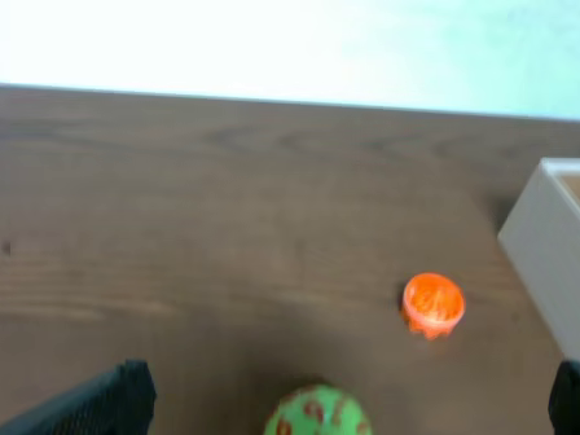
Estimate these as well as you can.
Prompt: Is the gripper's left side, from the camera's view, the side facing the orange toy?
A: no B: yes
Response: A

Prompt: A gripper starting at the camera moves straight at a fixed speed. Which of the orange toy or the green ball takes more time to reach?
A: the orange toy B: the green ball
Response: A

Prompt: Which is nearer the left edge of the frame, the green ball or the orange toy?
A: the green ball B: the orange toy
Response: A

